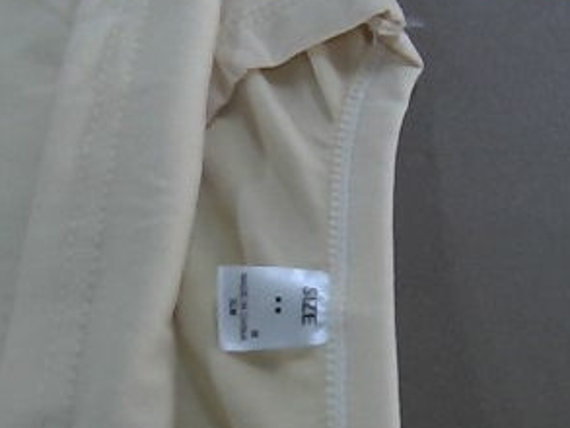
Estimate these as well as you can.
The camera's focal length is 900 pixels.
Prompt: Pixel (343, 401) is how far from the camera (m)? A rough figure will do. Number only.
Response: 0.19

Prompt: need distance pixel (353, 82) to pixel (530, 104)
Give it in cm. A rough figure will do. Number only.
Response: 5

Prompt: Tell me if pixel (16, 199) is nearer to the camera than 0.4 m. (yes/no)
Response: Yes

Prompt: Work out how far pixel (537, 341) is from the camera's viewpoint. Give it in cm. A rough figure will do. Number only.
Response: 21

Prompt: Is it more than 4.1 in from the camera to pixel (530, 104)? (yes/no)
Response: Yes

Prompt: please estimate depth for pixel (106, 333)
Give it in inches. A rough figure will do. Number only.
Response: 8

